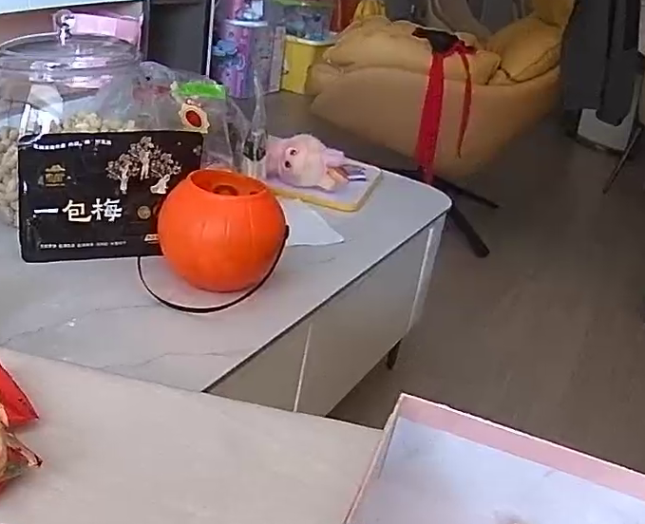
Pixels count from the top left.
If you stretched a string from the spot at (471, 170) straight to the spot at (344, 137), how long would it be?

about 0.41 m

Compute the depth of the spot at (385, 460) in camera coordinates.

about 0.41 m

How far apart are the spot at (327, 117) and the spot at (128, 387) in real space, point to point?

about 1.61 m

